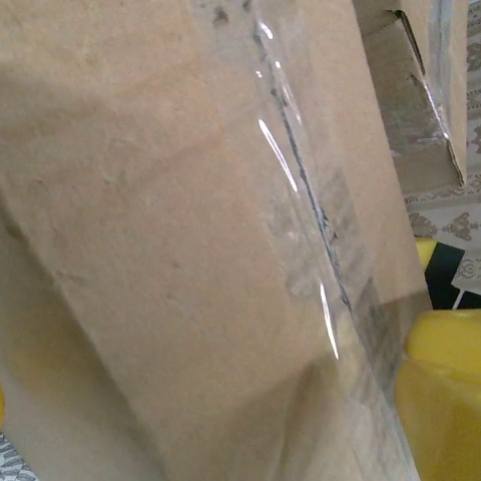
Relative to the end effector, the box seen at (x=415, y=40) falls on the right.
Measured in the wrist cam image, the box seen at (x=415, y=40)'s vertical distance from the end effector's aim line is 7.8 cm up.
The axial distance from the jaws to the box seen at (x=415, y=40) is 15.6 cm.
